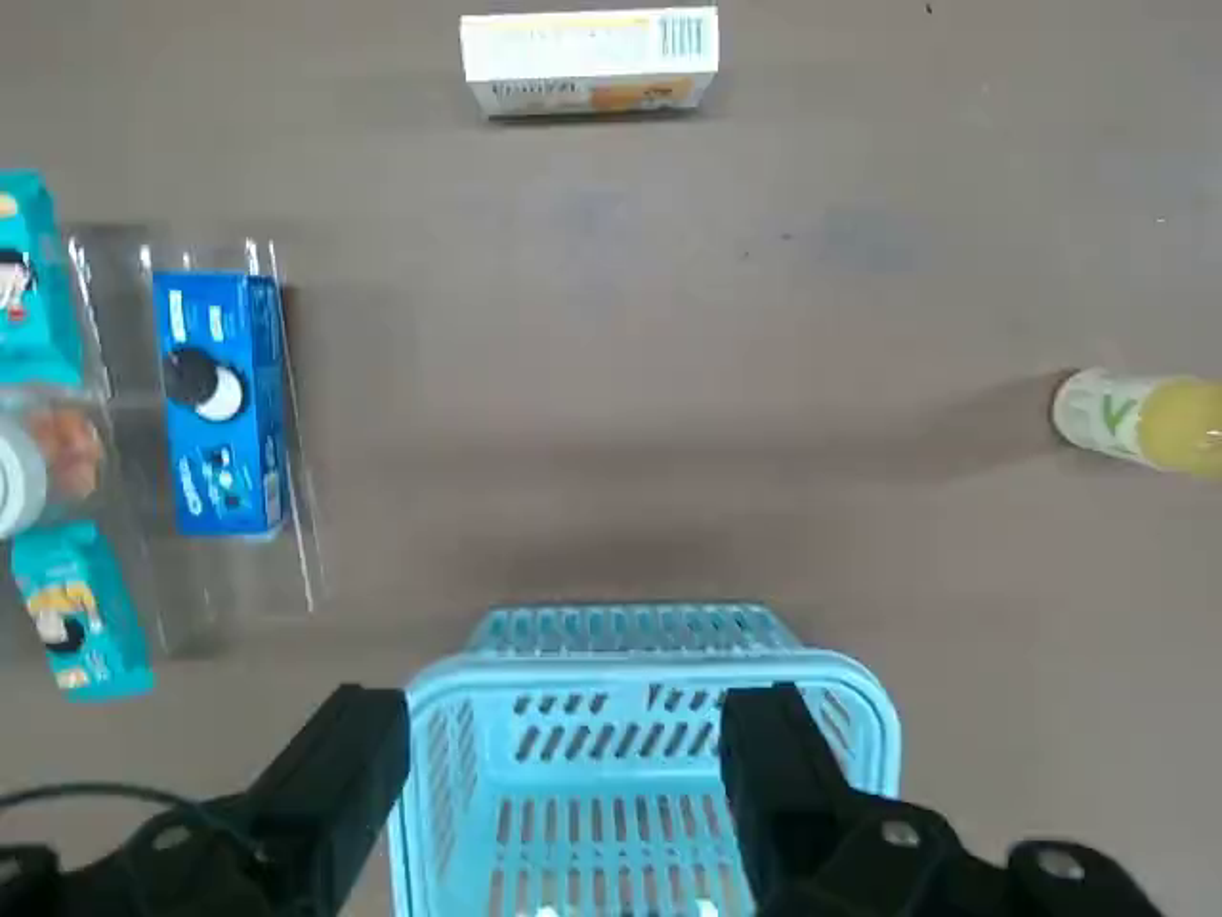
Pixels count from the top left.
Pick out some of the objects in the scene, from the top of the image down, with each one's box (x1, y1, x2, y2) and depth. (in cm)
- white box: [460, 8, 720, 117]; 44.7 cm
- teal snack box: [0, 172, 84, 390]; 43.3 cm
- clear plastic tray: [67, 224, 325, 653]; 59.8 cm
- blue cookie box: [153, 271, 288, 537]; 49.7 cm
- yellow bottle: [1052, 369, 1222, 480]; 48.6 cm
- clear jar: [0, 395, 107, 541]; 42.8 cm
- teal snack box: [11, 522, 155, 701]; 46.6 cm
- light blue plastic basket: [390, 604, 901, 917]; 65.0 cm

